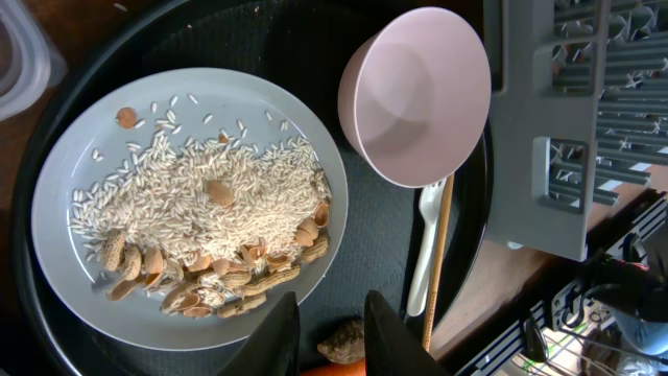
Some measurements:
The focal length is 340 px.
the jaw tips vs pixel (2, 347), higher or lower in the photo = higher
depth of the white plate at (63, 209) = 19 cm
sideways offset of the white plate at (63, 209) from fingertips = 15 cm left
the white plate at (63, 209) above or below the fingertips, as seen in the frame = above
